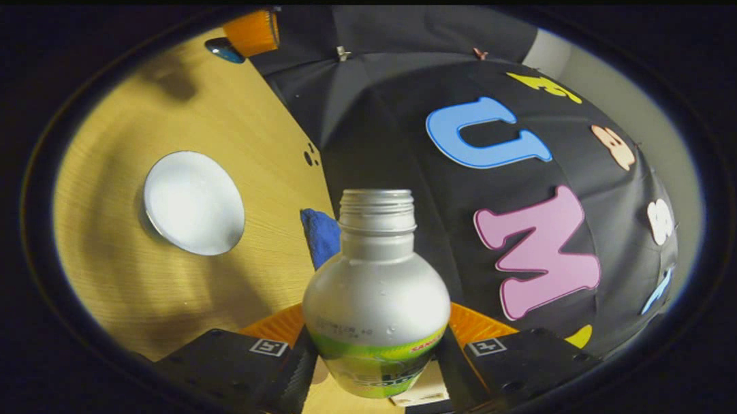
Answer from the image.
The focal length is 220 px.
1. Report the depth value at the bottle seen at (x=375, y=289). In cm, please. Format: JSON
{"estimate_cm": 7.2}
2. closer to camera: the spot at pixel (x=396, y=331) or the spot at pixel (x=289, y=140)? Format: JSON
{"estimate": "spot at pixel (x=396, y=331)"}
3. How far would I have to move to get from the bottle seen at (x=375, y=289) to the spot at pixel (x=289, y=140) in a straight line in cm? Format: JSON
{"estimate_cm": 51.3}
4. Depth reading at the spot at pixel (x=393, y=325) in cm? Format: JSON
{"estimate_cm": 6.6}
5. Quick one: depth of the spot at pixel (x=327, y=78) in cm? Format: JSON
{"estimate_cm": 55.8}
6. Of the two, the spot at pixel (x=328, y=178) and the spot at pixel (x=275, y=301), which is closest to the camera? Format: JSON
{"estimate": "spot at pixel (x=275, y=301)"}
